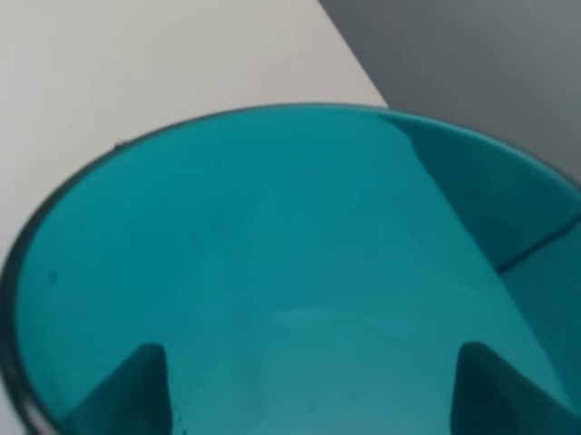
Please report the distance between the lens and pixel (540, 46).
Approximately 0.421 m.
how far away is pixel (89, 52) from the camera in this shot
Approximately 0.295 m.
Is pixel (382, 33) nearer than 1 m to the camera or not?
Yes.
